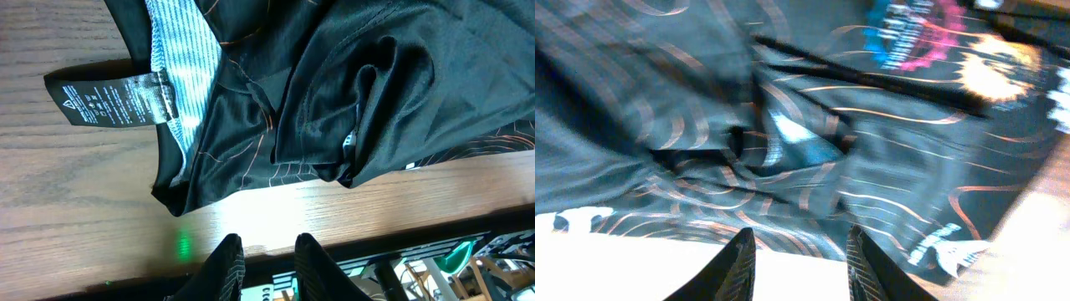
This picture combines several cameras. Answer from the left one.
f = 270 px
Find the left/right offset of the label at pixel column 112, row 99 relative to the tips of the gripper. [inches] Left by 3.1 inches
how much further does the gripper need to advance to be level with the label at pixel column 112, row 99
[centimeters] Approximately 6.4 centimeters
